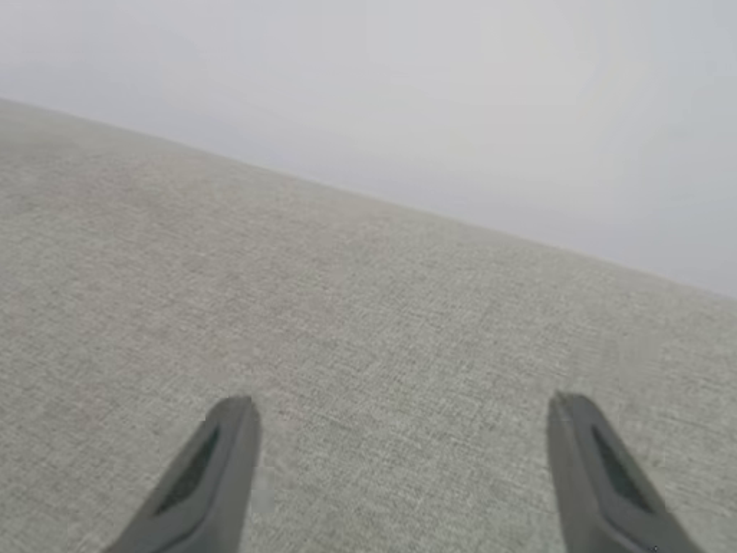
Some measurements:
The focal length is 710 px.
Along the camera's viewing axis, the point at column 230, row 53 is 50.7 centimeters out.
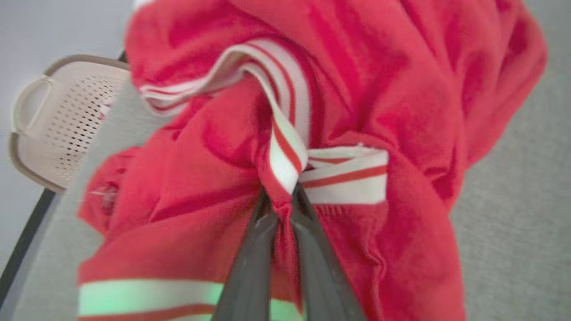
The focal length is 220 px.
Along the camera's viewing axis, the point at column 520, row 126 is 12.7 centimeters out.
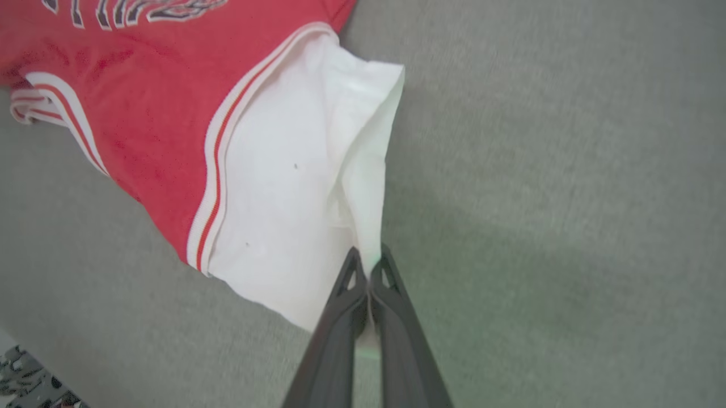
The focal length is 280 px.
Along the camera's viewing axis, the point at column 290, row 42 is 16.0 centimeters out.
